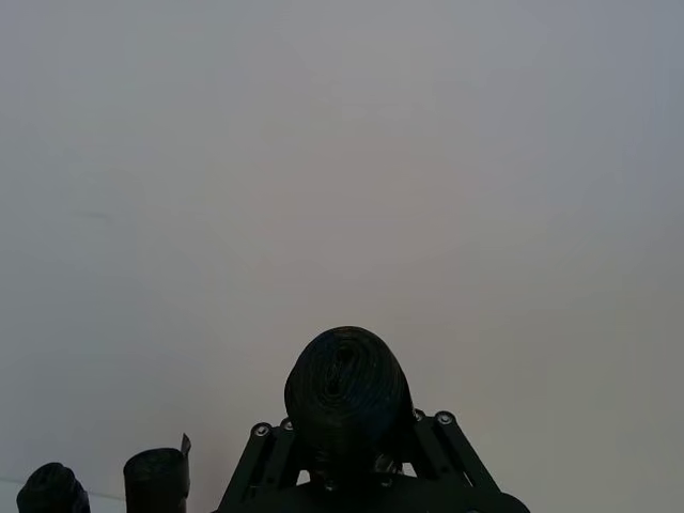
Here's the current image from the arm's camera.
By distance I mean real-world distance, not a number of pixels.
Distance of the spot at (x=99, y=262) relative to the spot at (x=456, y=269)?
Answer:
36.3cm
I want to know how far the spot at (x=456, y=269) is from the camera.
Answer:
37.8cm
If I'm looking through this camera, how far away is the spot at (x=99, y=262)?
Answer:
44.0cm
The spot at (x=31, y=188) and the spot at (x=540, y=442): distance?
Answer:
57.4cm
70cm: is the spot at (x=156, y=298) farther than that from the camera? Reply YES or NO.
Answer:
NO
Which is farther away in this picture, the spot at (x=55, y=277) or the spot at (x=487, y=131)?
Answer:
the spot at (x=55, y=277)
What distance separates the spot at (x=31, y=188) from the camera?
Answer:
43.5cm
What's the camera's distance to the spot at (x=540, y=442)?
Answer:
40.3cm
